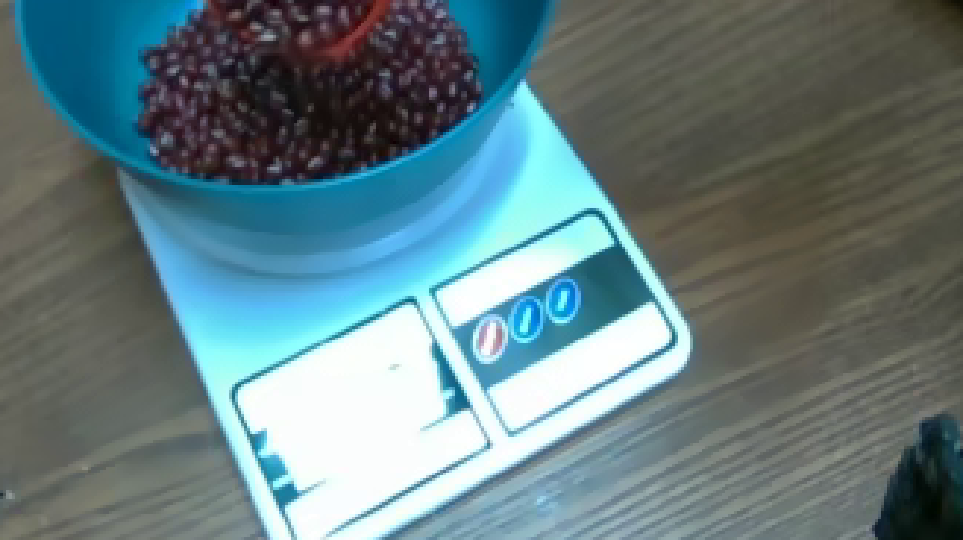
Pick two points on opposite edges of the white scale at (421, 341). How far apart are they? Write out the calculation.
Physical span ~ 15.1 cm
Opposite edges: (204, 380), (606, 199)
Span in the image = sqrt((606 - 204)**2 + (380 - 199)**2) = 441 px
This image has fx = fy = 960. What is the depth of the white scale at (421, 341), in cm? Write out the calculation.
Depth = focal length * physical span / span in the image = 960 * 15.1 / 441 = 32.9 cm
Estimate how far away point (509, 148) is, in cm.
35.3
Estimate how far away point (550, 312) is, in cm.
32.4
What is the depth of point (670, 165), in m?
0.376
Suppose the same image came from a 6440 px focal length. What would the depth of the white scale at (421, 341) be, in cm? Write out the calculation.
Depth = focal length * physical span / span in the image = 6440 * 15.1 / 441 = 220.5 cm
